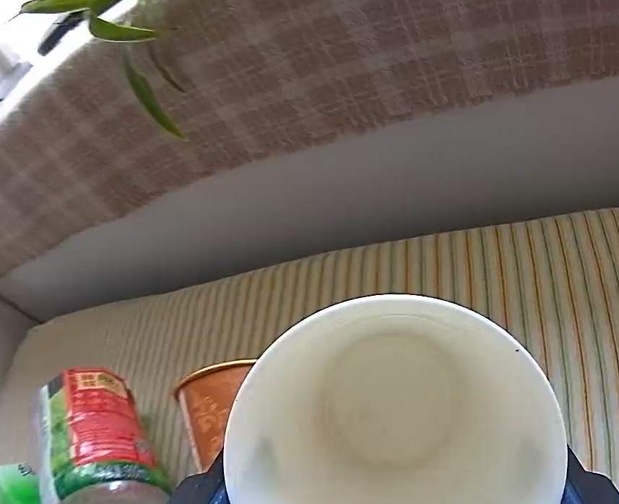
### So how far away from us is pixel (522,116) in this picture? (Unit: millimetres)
232mm

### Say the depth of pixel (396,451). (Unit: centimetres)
11.6cm

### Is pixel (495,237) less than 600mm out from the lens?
yes

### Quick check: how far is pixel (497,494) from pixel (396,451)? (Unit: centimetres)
3.5cm

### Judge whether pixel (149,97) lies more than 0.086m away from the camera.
yes

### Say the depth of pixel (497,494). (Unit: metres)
0.087m

